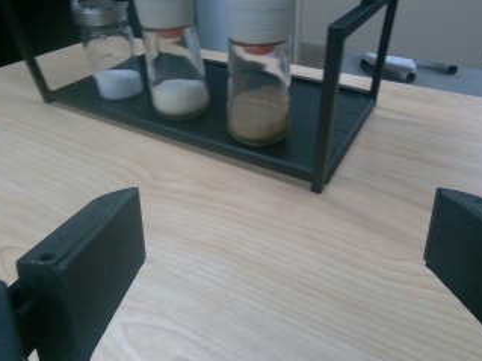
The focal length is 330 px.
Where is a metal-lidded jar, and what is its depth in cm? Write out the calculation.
Pixel: (108, 50)
Endpoints: (85, 52), (135, 40)
Size in pixels = √((135 - 85)² + (52 - 40)²) = 51 px
Real size ≈ 6.2 cm
Depth = focal length × real size / size in pixels = 330 × 6.2 / 51 = 40.1 cm
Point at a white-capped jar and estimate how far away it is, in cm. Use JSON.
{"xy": [260, 77], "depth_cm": 29.4}
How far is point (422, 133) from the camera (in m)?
0.36
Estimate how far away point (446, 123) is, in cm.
37.6
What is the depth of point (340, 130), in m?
0.35
